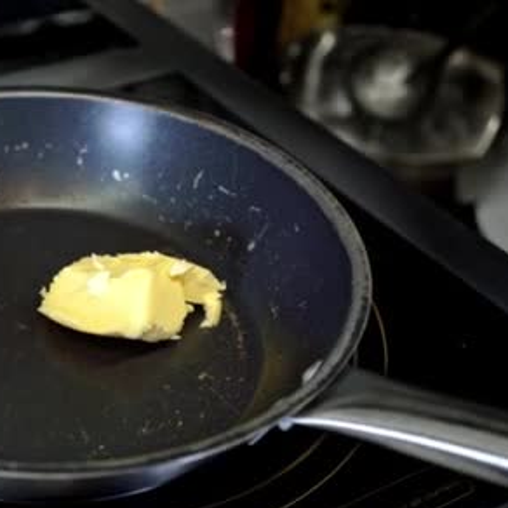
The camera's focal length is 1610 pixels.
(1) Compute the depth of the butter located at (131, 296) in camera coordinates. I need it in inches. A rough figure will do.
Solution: 27 in
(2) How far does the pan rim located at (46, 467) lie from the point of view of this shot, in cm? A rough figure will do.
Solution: 55 cm
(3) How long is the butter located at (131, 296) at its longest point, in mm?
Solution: 75 mm
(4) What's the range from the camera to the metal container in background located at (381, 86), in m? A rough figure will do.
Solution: 1.07 m
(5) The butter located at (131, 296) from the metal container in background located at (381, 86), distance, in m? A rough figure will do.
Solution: 0.46 m
